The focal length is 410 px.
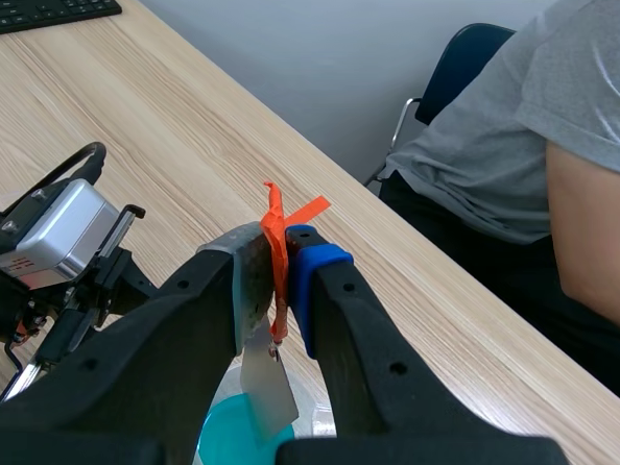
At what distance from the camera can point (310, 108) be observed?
3.366ft

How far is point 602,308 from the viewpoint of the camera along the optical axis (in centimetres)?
54.3

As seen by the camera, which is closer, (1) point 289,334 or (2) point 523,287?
(1) point 289,334

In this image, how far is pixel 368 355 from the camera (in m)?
0.07

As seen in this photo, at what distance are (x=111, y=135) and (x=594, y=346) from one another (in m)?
0.80

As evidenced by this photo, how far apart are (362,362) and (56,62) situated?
68.8 centimetres

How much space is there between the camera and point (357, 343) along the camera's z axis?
72 mm

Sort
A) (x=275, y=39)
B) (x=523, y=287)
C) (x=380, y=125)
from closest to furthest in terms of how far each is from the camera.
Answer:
(x=523, y=287) → (x=275, y=39) → (x=380, y=125)

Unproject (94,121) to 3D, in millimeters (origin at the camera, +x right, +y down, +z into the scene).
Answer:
(-282, -145, 534)

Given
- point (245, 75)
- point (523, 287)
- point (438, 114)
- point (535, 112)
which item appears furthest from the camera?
point (245, 75)

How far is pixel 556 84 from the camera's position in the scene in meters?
0.53

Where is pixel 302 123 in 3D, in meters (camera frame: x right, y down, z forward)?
(-0.020, -0.283, 1.062)

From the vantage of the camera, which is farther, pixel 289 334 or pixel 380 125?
pixel 380 125

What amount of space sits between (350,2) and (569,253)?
0.63 m

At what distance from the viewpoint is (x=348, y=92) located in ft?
3.24

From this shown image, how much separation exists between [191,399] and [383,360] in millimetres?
45

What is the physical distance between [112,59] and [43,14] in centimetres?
13.3

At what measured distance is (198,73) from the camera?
0.64 metres

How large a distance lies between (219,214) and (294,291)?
39.3 cm

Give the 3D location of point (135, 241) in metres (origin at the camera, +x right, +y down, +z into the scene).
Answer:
(-0.190, 0.010, 0.447)

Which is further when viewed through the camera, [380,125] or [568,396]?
[380,125]

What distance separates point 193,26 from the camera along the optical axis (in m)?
0.84

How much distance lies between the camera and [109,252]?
0.795 ft
